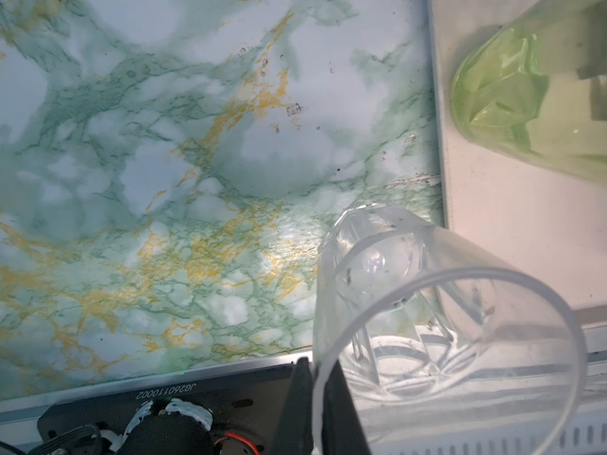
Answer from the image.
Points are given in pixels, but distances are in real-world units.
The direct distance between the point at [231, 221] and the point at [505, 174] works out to 0.179 m.
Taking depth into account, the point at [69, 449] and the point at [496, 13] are 0.406 m apart.
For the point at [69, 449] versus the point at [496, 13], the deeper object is the point at [69, 449].
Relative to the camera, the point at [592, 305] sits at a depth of 0.207 m.
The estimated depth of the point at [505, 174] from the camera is 0.182 m.
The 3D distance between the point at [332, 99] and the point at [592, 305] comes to 0.228 m.
